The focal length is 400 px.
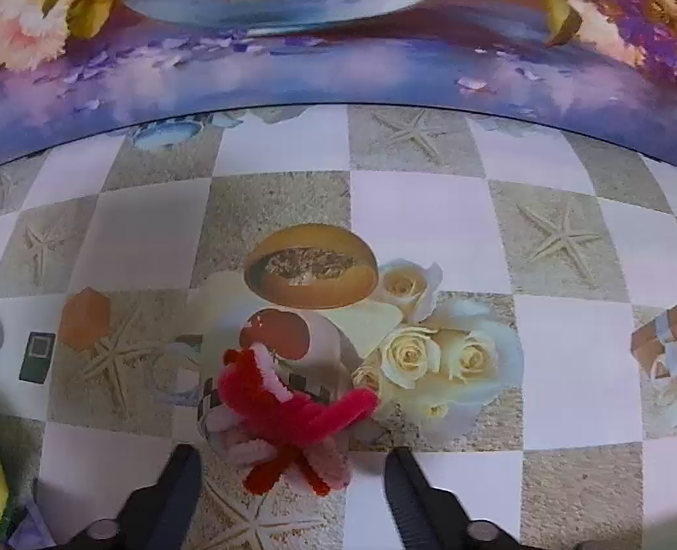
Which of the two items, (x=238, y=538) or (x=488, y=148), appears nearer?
(x=238, y=538)

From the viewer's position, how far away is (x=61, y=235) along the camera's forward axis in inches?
6.97

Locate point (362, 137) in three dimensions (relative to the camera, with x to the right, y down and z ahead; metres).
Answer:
(0.014, -0.071, 0.197)

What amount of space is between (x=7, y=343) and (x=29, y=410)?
43 millimetres

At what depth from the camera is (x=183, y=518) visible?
8.1cm

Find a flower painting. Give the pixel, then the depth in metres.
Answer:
[282, 8], 0.170 metres

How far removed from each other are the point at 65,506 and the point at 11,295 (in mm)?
119

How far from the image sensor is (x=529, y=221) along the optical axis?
6.78 inches

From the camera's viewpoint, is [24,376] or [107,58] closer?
[24,376]

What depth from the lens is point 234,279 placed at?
16.0 cm

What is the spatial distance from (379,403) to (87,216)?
174mm

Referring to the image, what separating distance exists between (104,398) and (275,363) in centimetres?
7.4

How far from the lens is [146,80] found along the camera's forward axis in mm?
192

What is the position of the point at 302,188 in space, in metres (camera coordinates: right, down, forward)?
(-0.016, -0.040, 0.181)

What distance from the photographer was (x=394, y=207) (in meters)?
0.175

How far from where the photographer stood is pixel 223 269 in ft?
0.532

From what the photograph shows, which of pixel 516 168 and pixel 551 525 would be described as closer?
pixel 551 525

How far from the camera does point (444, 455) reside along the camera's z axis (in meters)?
0.127
